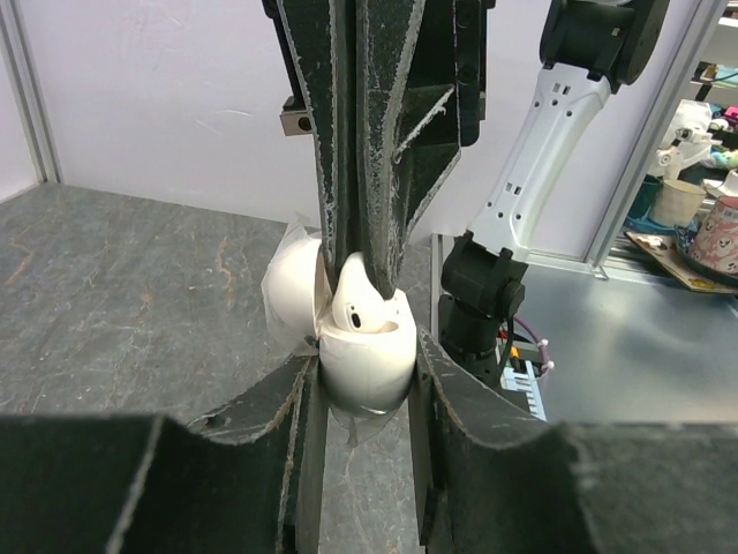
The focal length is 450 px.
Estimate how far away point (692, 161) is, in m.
1.06
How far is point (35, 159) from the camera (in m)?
0.81
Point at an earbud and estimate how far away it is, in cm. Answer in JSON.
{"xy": [360, 312], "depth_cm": 10.6}
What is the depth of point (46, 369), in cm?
45.6
